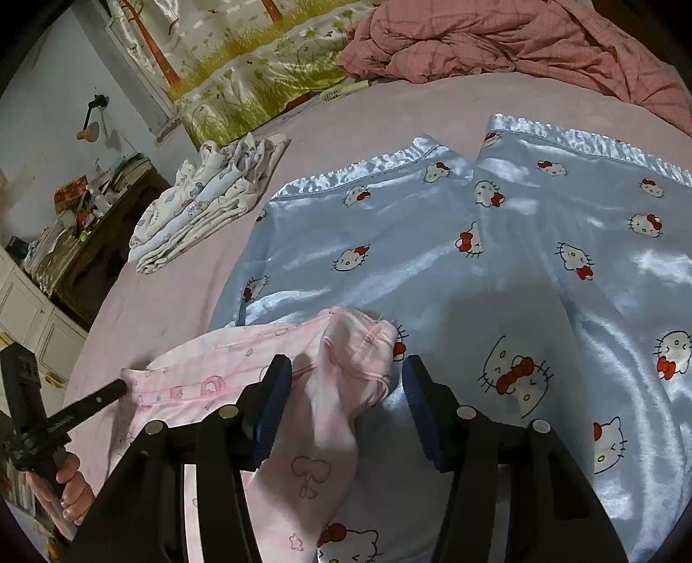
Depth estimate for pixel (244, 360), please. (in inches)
5.8
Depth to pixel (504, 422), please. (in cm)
8.5
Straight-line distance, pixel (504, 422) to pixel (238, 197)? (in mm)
386
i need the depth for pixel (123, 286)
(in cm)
51.9
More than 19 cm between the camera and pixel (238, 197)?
yes
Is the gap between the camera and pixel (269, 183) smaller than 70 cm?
yes
